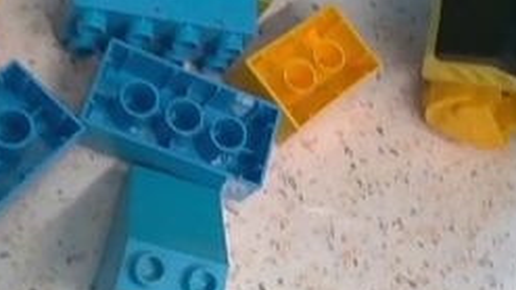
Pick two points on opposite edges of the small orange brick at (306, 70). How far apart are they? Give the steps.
Real span ~ 3.1 cm
Endpoints: (282, 38), (332, 105)
Span in pixels = sqrt((332 - 282)**2 + (105 - 38)**2) = 84 px
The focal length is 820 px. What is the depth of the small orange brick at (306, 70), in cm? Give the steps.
Distance = focal length * real span / span in pixels = 820 * 3.1 / 84 = 30.3 cm
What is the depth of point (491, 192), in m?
0.341
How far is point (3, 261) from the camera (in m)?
0.251
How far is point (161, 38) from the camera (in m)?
0.280
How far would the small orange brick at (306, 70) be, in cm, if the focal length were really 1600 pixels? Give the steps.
Distance = focal length * real span / span in pixels = 1600 * 3.1 / 84 = 59.0 cm
